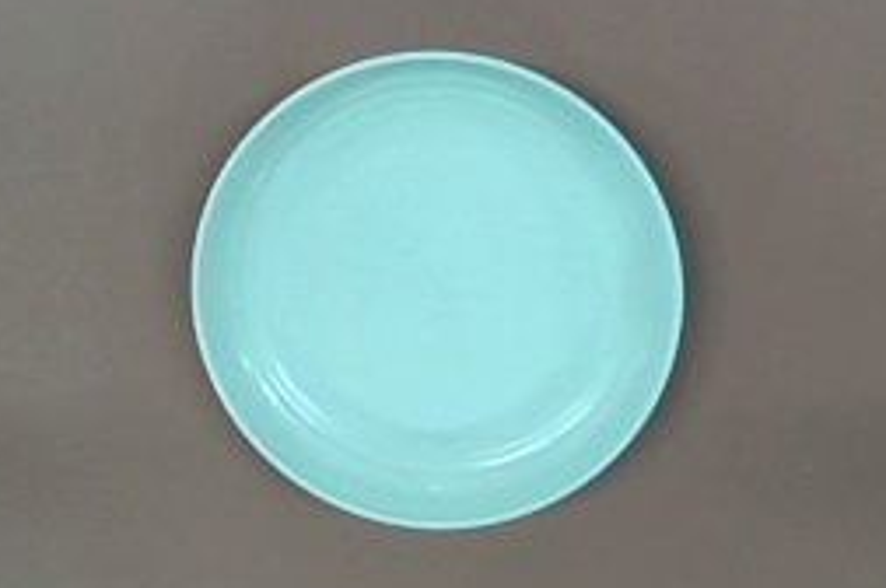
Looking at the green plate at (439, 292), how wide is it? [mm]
About 200 mm, judging by the image.
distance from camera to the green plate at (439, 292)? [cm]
It's roughly 56.6 cm from the lens.
